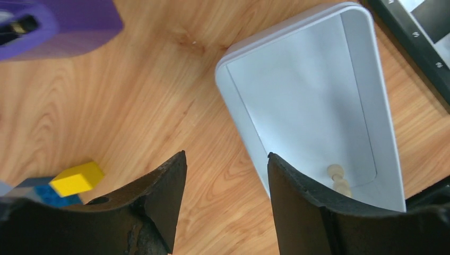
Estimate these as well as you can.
Is the black-and-white chessboard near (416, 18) to the gripper's left or to its right?
right
Euclidean distance, fingertips → the white bin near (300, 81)? (Unit: m) Round it.
0.10
I want to know how far the small cream wooden pawn is from the camera. (Unit: m) Round it.
0.24
The small cream wooden pawn sits on which side of the fingers, left or right?
right
